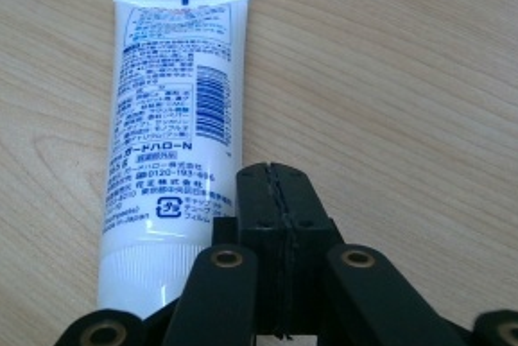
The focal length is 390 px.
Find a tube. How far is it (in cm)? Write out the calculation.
Location: (174, 147)
Edge pixels: (109, 147), (241, 154)
Size in pixels = √((241 - 109)² + (154 - 147)²) = 132 px
True size ≈ 4.3 cm
Distance = focal length × true size / size in pixels = 390 × 4.3 / 132 = 12.7 cm
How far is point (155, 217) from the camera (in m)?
0.11
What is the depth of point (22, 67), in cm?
16.6
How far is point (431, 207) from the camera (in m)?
0.14
